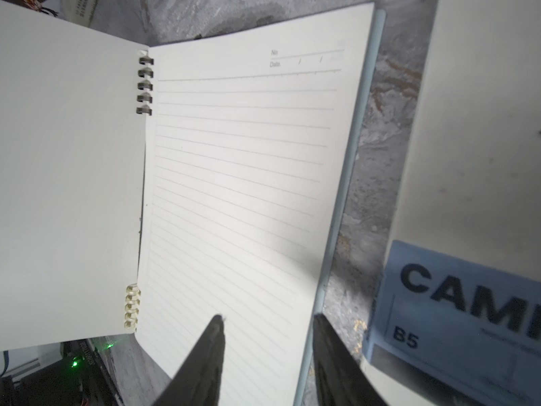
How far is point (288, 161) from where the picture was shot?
0.13 m

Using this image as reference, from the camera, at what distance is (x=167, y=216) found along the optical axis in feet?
0.66

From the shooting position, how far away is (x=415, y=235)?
9.6 cm

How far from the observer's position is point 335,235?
116 mm

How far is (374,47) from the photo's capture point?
10.1 cm

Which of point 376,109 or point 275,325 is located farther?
point 275,325

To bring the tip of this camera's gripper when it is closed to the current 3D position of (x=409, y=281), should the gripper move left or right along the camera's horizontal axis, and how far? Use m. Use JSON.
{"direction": "right", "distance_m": 0.057}

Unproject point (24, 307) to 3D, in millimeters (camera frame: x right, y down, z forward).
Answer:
(-198, 78, 184)

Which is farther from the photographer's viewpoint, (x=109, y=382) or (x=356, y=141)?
(x=109, y=382)

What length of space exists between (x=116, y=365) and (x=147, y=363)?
0.09 m

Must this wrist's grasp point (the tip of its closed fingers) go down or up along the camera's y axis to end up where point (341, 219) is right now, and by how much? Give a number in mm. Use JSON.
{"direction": "up", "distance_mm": 42}

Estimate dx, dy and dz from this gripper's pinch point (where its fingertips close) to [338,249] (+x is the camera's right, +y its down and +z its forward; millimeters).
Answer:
(34, -27, 20)

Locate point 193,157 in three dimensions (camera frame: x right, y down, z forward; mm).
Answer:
(-60, -33, 175)

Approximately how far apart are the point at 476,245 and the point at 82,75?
26.5 cm

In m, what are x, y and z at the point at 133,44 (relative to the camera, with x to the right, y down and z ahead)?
(-0.116, -0.126, 0.190)

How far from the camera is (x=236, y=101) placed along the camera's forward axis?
0.15m

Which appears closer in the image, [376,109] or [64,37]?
[376,109]

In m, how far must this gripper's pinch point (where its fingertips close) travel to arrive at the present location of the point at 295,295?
0.04

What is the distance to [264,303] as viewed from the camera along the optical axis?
0.472ft

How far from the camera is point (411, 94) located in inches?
3.70

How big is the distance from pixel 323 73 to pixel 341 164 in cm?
4.4

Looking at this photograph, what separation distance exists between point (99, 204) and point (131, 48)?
0.13m

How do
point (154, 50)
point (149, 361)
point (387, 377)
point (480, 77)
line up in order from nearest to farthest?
1. point (480, 77)
2. point (387, 377)
3. point (154, 50)
4. point (149, 361)

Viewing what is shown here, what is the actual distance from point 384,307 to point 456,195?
0.172 feet

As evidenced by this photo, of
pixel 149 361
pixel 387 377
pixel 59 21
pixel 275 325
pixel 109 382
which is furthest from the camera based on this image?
pixel 109 382

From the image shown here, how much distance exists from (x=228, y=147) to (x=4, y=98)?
157 mm

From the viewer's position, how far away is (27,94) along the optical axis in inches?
6.31
